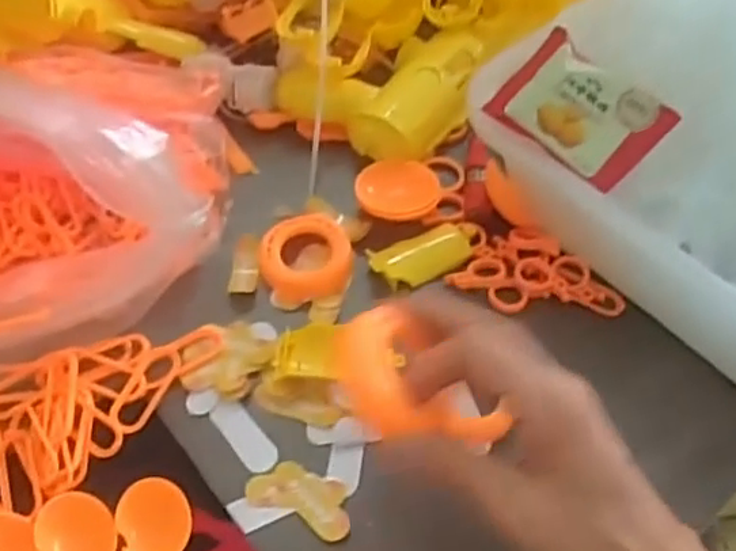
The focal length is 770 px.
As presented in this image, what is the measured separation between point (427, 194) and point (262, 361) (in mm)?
153

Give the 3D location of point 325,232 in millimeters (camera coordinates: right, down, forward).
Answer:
(-27, -27, 496)

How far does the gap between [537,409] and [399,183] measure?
0.251 m

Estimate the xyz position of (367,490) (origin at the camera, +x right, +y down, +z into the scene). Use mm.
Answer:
(0, 113, 404)

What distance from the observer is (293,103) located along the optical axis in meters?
0.561

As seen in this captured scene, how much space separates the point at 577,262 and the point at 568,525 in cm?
24.7

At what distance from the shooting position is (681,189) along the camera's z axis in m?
0.431

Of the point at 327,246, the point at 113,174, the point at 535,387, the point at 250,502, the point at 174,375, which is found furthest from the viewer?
the point at 327,246

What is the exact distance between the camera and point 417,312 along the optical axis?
1.081 feet

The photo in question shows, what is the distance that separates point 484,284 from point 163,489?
223 millimetres

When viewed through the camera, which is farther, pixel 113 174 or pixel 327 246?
pixel 327 246

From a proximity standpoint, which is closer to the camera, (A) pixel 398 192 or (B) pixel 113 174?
(B) pixel 113 174

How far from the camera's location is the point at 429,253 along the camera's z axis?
1.614 feet

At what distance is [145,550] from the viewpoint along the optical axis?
1.216 ft

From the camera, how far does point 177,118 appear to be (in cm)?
51.1

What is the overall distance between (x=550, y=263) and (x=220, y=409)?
224 millimetres

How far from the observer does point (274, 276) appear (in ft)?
1.578

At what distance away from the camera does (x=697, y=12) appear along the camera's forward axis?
17.59 inches

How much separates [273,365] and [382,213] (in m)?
0.123

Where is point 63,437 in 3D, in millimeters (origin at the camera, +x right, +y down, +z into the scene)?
(-160, 85, 407)

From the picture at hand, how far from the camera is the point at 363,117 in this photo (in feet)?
1.778

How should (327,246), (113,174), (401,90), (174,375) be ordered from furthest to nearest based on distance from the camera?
1. (401,90)
2. (327,246)
3. (174,375)
4. (113,174)

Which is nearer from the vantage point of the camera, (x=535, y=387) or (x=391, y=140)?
(x=535, y=387)
